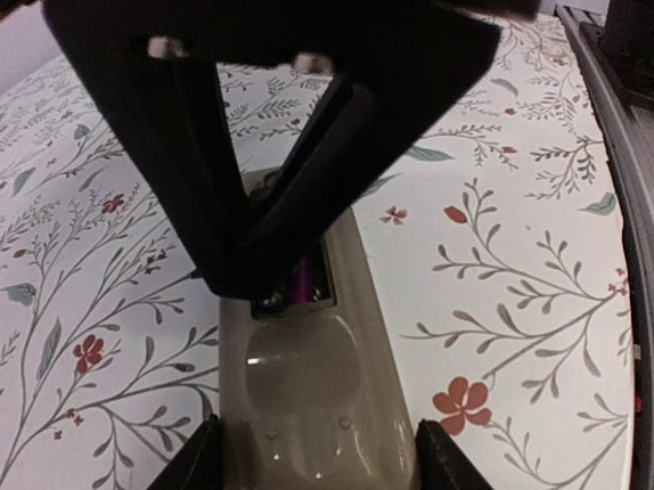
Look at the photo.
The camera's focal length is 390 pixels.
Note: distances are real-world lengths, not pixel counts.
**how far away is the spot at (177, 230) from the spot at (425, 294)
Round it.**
3 inches

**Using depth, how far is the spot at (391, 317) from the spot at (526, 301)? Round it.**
2 inches

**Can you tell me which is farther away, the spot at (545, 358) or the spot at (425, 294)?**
the spot at (425, 294)

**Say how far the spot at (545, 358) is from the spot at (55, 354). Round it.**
7 inches

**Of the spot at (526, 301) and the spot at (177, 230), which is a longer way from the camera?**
the spot at (526, 301)

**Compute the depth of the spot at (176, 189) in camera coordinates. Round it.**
3 inches

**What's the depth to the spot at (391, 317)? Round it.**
5 inches

